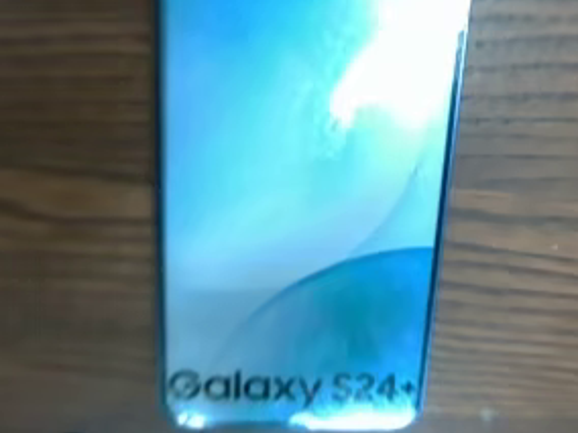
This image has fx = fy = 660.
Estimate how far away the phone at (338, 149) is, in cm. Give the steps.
Actual span ~ 7.4 cm
Endpoints: (159, 149), (450, 149)
Apparent span = 450 - 159 = 291 px
Depth = focal length * actual span / apparent span = 660 * 7.4 / 291 = 16.8 cm
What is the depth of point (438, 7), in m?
0.161
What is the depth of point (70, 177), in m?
0.171
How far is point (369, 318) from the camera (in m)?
0.185
